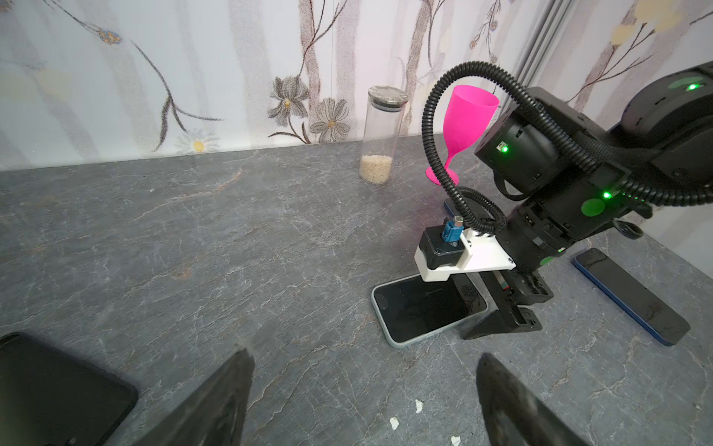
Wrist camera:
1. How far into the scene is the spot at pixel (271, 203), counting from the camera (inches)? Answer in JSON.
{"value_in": 16.4}
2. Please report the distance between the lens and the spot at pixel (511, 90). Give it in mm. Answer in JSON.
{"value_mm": 191}
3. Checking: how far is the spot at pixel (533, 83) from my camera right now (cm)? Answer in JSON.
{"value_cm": 74.5}
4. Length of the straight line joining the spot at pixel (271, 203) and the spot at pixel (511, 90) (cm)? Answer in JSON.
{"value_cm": 35.9}
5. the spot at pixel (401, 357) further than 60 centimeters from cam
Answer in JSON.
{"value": false}
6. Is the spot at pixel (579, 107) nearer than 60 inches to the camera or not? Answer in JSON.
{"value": true}
